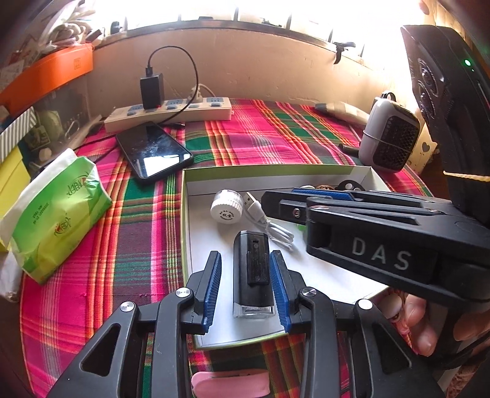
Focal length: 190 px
[request] If you listed the objects in the order a Hebrew reader scans a line, which comes last, the black phone or the white ribbed cap at (227, 206)?
[reply] The black phone
[request] If this photo were mirrored horizontally, would the white ribbed cap at (227, 206) appear to the right or left of the black phone?
[reply] Left
